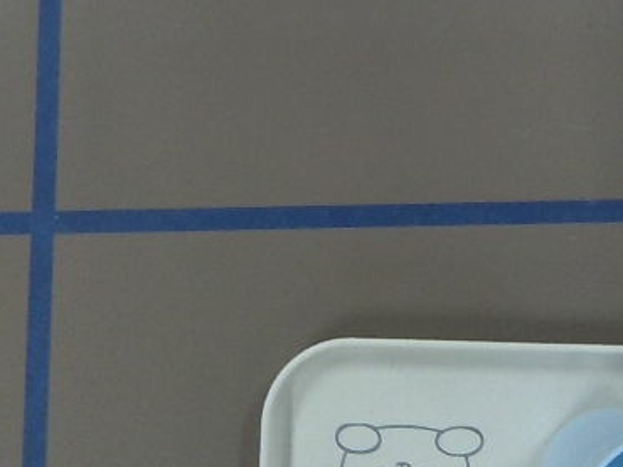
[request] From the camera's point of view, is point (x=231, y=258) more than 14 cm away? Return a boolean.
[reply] True
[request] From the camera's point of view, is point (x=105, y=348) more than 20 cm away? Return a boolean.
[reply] True
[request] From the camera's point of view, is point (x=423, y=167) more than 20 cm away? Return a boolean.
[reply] True
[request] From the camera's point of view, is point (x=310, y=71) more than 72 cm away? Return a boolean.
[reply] False
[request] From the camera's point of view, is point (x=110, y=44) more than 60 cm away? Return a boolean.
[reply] False
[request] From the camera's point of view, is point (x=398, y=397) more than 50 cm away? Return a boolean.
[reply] False
